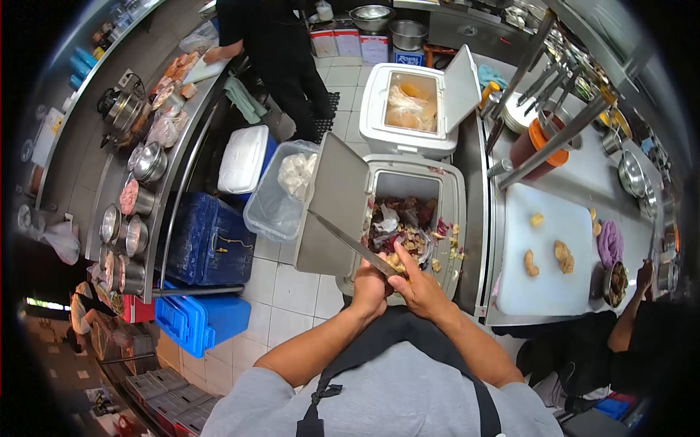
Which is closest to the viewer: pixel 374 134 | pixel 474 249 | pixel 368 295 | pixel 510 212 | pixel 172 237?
pixel 368 295

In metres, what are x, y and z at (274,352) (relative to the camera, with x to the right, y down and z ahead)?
(-0.147, 0.233, 0.337)

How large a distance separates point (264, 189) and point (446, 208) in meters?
1.030

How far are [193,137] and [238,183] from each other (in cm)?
44.6

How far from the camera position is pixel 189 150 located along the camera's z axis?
2.528 feet

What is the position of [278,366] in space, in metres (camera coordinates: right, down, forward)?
(-0.136, 0.251, 0.319)

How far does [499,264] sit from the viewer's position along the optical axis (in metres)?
0.479

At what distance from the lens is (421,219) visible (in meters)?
0.964

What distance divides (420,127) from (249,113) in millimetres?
962

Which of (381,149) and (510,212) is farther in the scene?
(381,149)

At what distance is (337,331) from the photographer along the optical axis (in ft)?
1.178

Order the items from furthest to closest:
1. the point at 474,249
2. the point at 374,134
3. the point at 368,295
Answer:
the point at 374,134
the point at 474,249
the point at 368,295

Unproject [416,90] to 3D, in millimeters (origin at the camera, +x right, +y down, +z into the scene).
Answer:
(327, -710, 1013)

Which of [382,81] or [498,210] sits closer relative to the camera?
[498,210]

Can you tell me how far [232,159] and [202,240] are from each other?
0.559 metres

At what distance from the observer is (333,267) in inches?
20.49

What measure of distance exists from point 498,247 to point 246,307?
4.777ft

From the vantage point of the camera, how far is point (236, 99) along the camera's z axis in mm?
998

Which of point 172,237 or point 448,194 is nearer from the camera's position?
point 448,194

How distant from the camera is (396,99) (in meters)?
0.889

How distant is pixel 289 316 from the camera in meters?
1.347

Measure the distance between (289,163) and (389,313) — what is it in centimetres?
106.0

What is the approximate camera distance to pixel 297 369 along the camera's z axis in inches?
12.54
